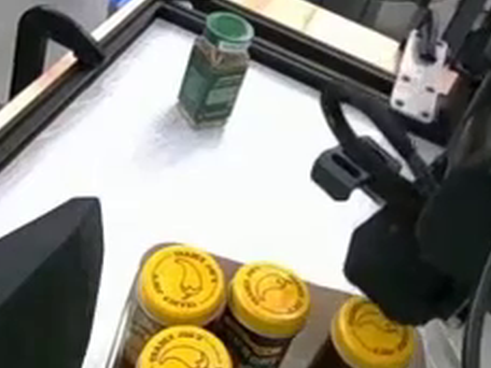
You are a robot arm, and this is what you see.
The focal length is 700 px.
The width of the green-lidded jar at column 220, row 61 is 50 mm.
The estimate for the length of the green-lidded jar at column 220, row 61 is 113 mm.
